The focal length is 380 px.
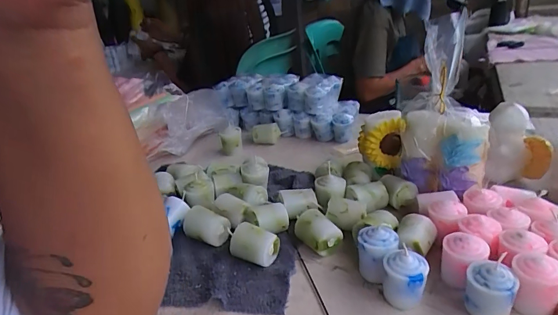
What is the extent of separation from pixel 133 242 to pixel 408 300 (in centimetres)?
24.9

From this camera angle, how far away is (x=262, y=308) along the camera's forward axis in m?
0.353

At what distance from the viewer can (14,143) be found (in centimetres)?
14.0

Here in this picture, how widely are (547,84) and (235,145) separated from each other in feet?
2.382

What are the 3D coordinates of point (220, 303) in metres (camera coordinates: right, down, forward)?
(-0.055, 0.136, 0.359)

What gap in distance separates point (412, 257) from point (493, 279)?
0.209ft

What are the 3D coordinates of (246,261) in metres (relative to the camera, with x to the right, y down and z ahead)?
(-0.034, 0.110, 0.403)

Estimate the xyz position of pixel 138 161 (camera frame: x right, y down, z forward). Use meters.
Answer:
(-0.063, 0.002, 0.172)

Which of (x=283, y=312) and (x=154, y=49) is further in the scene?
(x=154, y=49)

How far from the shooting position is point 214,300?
1.181ft

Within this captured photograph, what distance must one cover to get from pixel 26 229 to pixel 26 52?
8.5 centimetres

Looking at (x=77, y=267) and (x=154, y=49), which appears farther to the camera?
(x=154, y=49)

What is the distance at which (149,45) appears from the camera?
145.9cm

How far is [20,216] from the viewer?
0.164 meters

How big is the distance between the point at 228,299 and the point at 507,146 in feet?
1.335

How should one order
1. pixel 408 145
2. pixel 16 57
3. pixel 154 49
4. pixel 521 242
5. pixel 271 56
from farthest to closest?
pixel 154 49, pixel 271 56, pixel 408 145, pixel 521 242, pixel 16 57

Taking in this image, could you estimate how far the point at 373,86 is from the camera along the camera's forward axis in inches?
51.40

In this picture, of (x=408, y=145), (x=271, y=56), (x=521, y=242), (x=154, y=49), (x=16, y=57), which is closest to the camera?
(x=16, y=57)

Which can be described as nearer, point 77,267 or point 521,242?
point 77,267

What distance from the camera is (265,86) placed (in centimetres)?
72.5

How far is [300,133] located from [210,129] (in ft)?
0.551

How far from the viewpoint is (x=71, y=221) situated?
0.166 metres

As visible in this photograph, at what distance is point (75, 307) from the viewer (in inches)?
7.56
